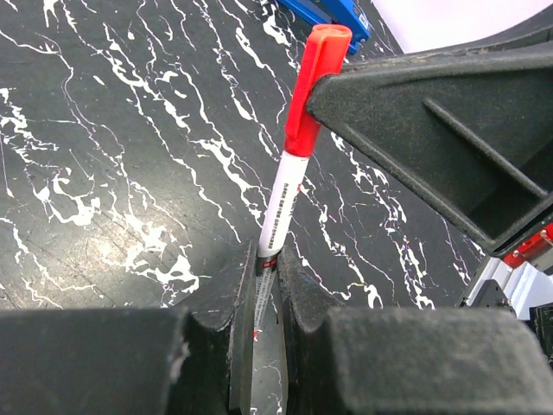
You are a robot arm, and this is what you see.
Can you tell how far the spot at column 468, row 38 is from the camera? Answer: 50.7 cm
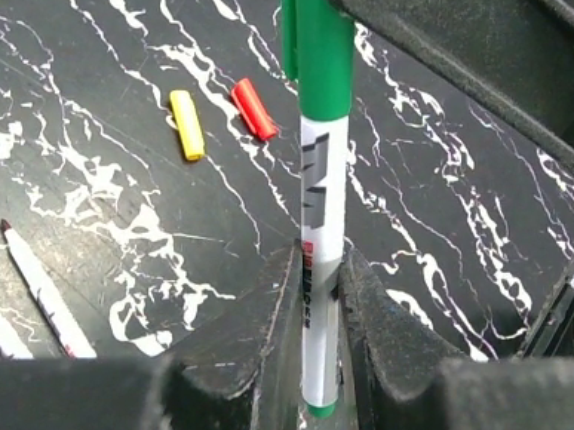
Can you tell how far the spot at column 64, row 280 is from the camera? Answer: 29.7 cm
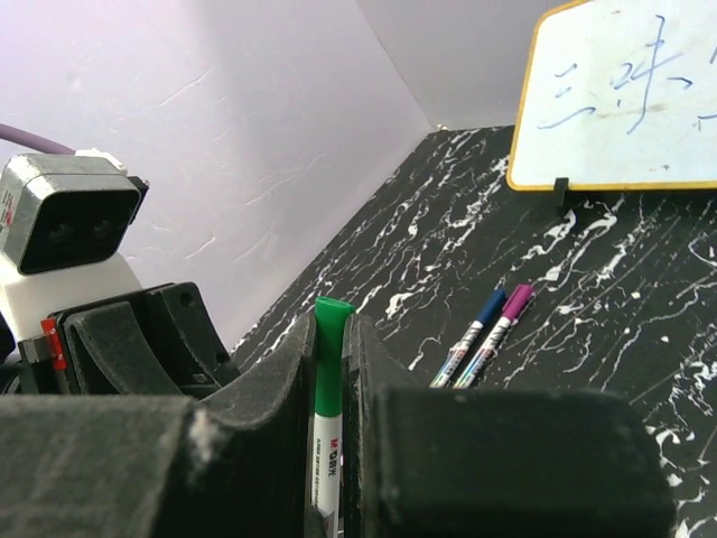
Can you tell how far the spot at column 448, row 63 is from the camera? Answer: 70.2 cm
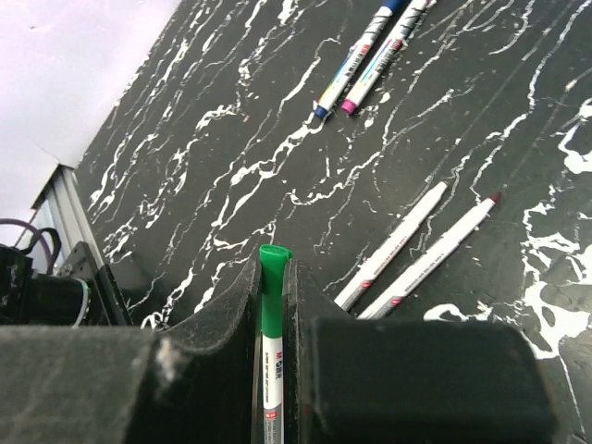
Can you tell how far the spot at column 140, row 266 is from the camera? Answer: 38.6 cm
